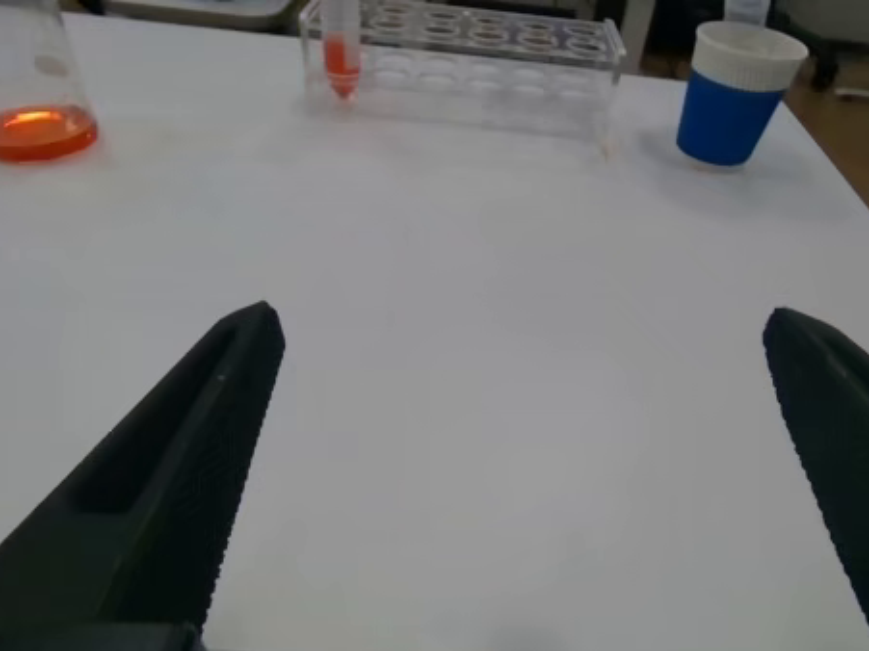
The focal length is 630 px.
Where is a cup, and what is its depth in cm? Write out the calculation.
Location: (748, 58)
Opposite edges: (688, 87), (777, 104)
Apparent size = √((777 - 688)² + (104 - 87)²) = 91 px
Actual size ≈ 6.4 cm
Distance from the camera = focal length · actual size / apparent size = 630 · 6.4 / 91 = 44.3 cm
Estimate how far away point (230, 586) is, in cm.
22.5
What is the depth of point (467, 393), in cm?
30.2
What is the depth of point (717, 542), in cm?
25.5
